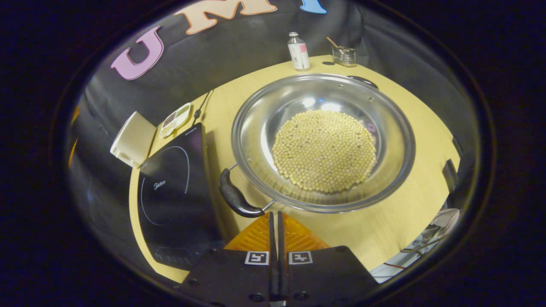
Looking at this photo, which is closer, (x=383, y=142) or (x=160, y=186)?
(x=383, y=142)

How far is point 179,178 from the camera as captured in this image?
21.0 cm

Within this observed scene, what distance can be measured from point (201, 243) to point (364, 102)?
0.394 meters

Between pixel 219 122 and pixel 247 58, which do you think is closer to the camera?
pixel 219 122

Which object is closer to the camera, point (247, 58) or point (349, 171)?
point (349, 171)

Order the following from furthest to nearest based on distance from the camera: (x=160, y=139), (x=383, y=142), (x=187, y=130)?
(x=160, y=139) > (x=187, y=130) > (x=383, y=142)

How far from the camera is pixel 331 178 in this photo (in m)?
0.193

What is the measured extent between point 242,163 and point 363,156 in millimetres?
192

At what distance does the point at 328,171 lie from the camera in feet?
0.656

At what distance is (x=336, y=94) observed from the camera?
0.772 ft

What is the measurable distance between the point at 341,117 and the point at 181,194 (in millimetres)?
341

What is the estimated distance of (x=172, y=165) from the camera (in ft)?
0.761

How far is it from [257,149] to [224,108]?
0.868ft

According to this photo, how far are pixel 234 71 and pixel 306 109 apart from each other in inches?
17.14

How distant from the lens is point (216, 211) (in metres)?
0.171

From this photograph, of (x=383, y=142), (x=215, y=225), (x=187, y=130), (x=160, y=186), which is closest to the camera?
(x=215, y=225)

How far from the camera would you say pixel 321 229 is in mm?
165

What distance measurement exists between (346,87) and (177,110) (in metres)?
0.616

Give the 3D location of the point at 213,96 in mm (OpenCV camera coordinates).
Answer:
(-242, -277, 461)

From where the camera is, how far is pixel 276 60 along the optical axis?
1.558 ft

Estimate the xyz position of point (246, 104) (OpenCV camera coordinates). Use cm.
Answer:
(-4.7, -10.4, 22.0)

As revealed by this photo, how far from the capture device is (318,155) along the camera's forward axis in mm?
217

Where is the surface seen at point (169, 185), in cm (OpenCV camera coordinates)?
(-20.2, 6.3, 20.5)
